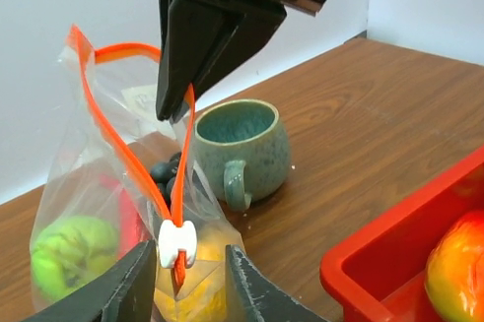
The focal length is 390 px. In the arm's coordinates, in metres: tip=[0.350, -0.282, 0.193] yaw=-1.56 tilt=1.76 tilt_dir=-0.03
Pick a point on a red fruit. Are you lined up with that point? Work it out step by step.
Red fruit: at (473, 267)
Spot straight below the gripper: (190, 255)
Gap right in the picture ≈ 0.162 m
Gap up in the picture ≈ 0.068 m (measured parallel to the ground, though from here the point appears below the landing spot)
Picture right, in the arm's axes = (cos(yaw), sin(yaw)) = (cos(-1.56), sin(-1.56)) = (0.011, -1.000)
Picture up, in the arm's axes = (-sin(yaw), cos(yaw)) = (1.000, 0.011)
Move = gap right * picture right + gap up * picture up = 0.162 * (0.011, -1.000) + 0.068 * (1.000, 0.011) = (0.070, -0.161) m
Target = tip + move = (0.350, -0.282) + (0.070, -0.161) = (0.420, -0.443) m
Distance to move = sqrt(0.070^2 + (-0.161)^2) = 0.176 m
Lined up (within 0.02 m)? 0.176 >= 0.02, so no
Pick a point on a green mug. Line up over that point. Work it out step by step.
Green mug: at (237, 169)
Spot straight below the gripper: (190, 255)
Gap right in the picture ≈ 0.013 m
Gap up in the picture ≈ 0.200 m
Picture right, in the arm's axes = (cos(yaw), sin(yaw)) = (cos(-1.56), sin(-1.56)) = (0.011, -1.000)
Picture up, in the arm's axes = (-sin(yaw), cos(yaw)) = (1.000, 0.011)
Move = gap right * picture right + gap up * picture up = 0.013 * (0.011, -1.000) + 0.200 * (1.000, 0.011) = (0.200, -0.011) m
Target = tip + move = (0.350, -0.282) + (0.200, -0.011) = (0.550, -0.293) m
Distance to move = sqrt(0.200^2 + (-0.011)^2) = 0.200 m
Lined up before moving (within 0.02 m)? 0.200 >= 0.02, so no
